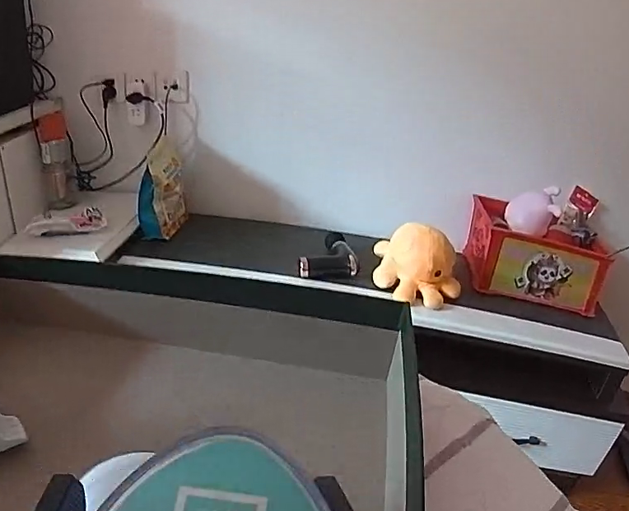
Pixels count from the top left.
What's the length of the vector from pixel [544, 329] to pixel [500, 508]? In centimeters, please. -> Approximately 87.8 centimeters.
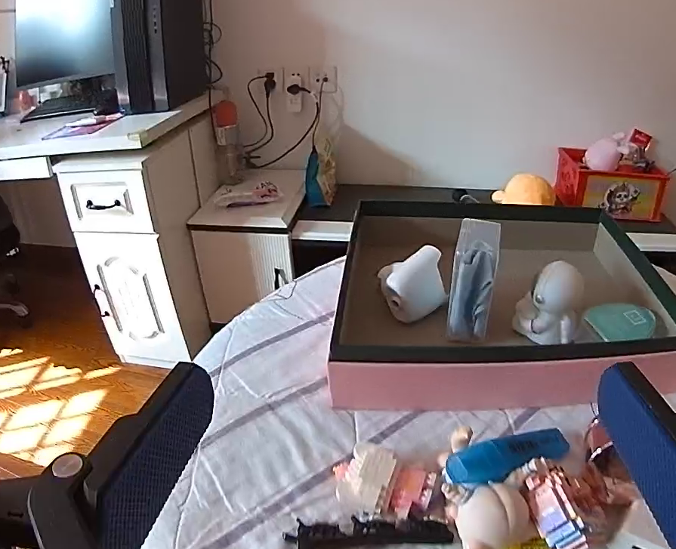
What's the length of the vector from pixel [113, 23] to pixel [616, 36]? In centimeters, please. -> Approximately 147.3 centimeters.
